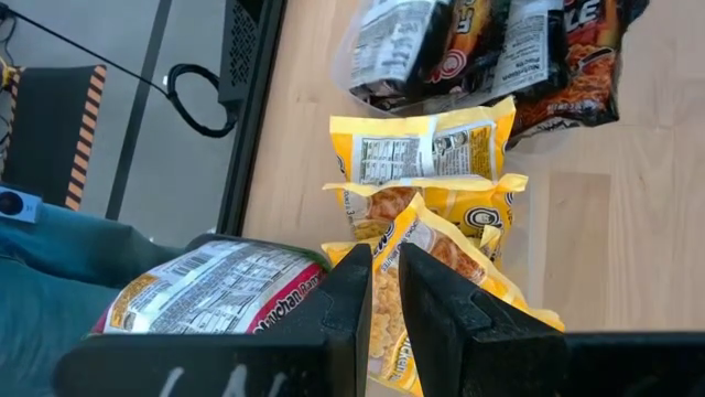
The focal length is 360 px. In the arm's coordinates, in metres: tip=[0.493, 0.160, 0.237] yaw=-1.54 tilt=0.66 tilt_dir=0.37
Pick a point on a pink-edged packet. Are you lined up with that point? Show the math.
Pink-edged packet: at (209, 292)
Spot straight below the gripper: (431, 286)
Gap right in the picture ≈ -0.125 m
Gap up in the picture ≈ -0.007 m
Picture right, in the arm's axes = (cos(yaw), sin(yaw)) = (cos(-1.54), sin(-1.54)) = (0.031, -1.000)
Picture up, in the arm's axes = (-sin(yaw), cos(yaw)) = (1.000, 0.031)
Move = gap right × picture right + gap up × picture up = -0.125 × (0.031, -1.000) + (-0.007) × (1.000, 0.031) = (-0.011, 0.125) m
Goal = tip + move = (0.493, 0.160) + (-0.011, 0.125) = (0.482, 0.285) m
Distance to move = √((-0.011)² + 0.125²) = 0.125 m
Lined up (within 0.02 m)? 0.125 ≥ 0.02, so no
